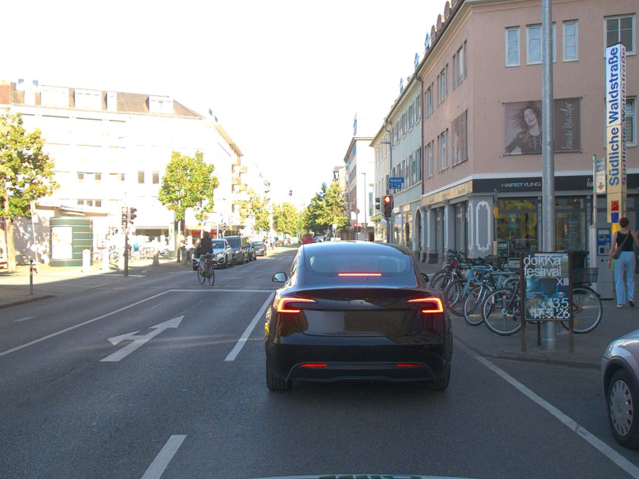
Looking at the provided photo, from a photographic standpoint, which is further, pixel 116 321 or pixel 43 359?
pixel 116 321

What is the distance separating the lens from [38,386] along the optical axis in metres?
6.75

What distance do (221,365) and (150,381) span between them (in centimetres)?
97

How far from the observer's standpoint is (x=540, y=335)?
9.13 m

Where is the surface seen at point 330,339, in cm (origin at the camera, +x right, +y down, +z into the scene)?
(9, 83, 567)

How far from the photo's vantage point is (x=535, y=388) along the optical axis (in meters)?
6.55

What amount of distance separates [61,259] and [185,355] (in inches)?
1205

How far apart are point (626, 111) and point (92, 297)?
50.5 ft

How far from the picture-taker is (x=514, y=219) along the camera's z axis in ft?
102

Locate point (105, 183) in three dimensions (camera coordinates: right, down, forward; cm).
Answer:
(-2641, -661, 8027)

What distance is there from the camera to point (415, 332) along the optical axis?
5691mm

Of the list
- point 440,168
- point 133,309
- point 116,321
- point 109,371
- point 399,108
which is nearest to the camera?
point 109,371

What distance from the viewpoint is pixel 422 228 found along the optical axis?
39.2 m

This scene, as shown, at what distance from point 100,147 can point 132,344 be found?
75882 mm

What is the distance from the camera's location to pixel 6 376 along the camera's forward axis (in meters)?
7.41

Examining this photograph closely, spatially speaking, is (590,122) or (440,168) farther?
(440,168)

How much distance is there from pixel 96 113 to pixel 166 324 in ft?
244

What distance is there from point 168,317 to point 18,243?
3171 centimetres

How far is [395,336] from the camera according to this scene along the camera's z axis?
18.6 ft

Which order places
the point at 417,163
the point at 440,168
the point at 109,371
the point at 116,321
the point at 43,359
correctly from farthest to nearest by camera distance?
1. the point at 417,163
2. the point at 440,168
3. the point at 116,321
4. the point at 43,359
5. the point at 109,371

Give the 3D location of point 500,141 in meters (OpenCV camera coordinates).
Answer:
(7.59, -3.93, 26.89)

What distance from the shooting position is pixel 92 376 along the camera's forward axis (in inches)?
284

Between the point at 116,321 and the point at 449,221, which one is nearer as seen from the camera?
the point at 116,321
